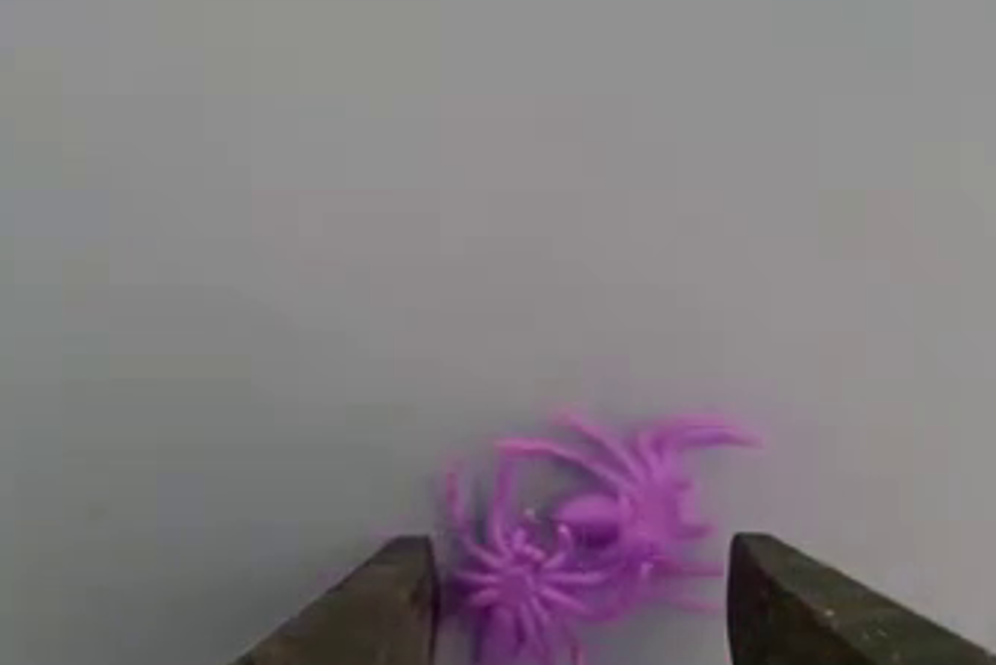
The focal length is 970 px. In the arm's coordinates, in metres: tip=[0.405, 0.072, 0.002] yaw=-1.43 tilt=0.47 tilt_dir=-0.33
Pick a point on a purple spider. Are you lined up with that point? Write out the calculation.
Purple spider: at (530, 586)
Going straight down, the gripper lands at: (565, 595)
Error right in the image ~ -0.005 m
Error up in the image ~ 0.002 m
Image right, in the arm's axes = (cos(yaw), sin(yaw)) = (cos(-1.43), sin(-1.43)) = (0.140, -0.990)
Image up, in the arm's axes = (-sin(yaw), cos(yaw)) = (0.990, 0.140)
Move = error right * image right + error up * image up = -0.005 * (0.140, -0.990) + 0.002 * (0.990, 0.140) = (0.001, 0.005) m
Target = tip + move = (0.405, 0.072) + (0.001, 0.005) = (0.406, 0.077) m
Distance to move = sqrt(0.001**2 + 0.005**2) = 0.005 m
Lined up (within 0.02 m)? 0.005 < 0.02, so yes
